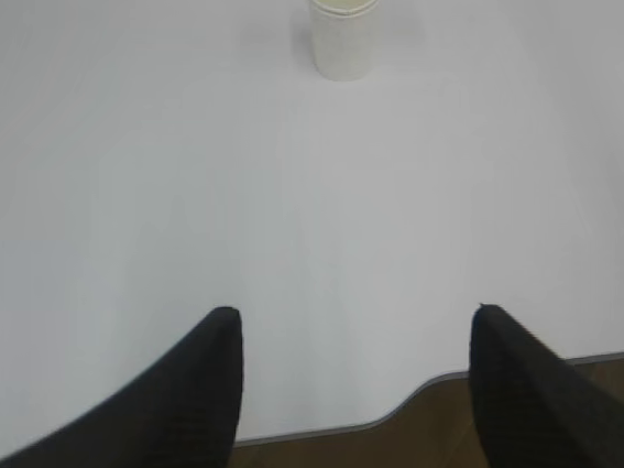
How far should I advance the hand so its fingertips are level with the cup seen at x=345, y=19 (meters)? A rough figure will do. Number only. 0.36
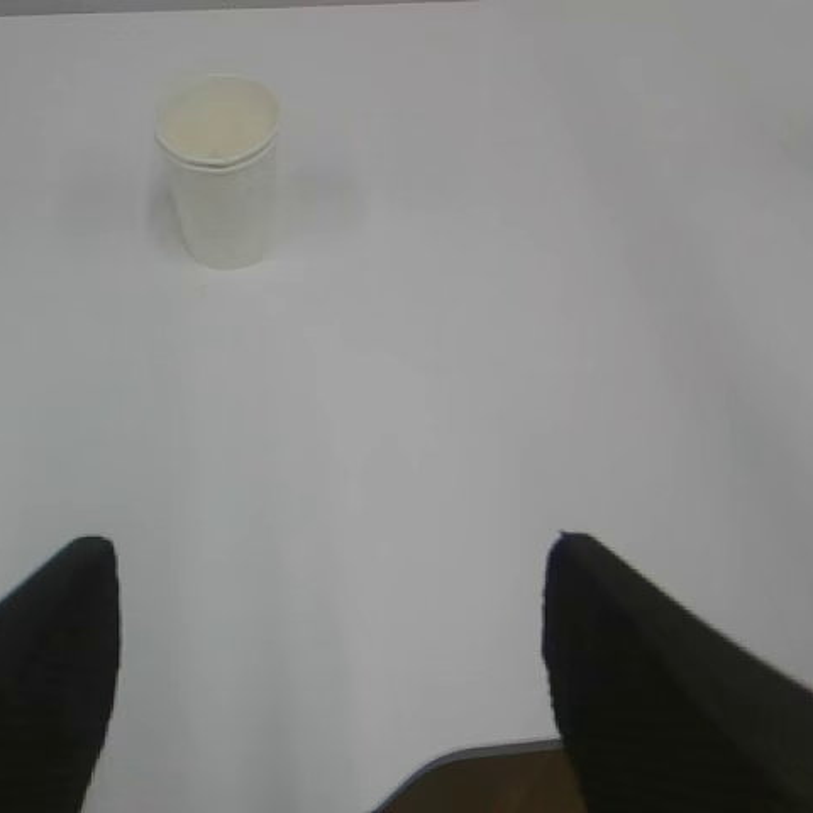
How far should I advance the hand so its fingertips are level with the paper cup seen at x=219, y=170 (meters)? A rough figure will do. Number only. 0.33
